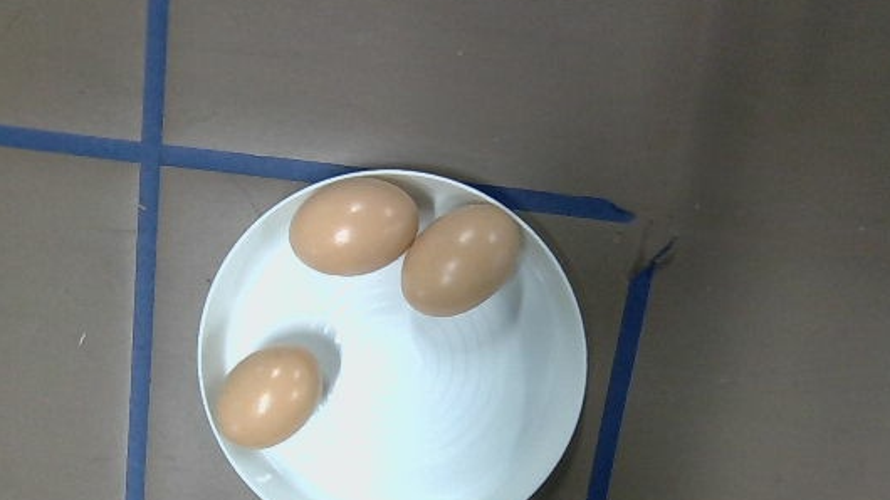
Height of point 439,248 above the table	3.6 cm
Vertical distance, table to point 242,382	3.5 cm
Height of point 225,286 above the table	1.6 cm
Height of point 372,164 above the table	0.0 cm
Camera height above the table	36.8 cm
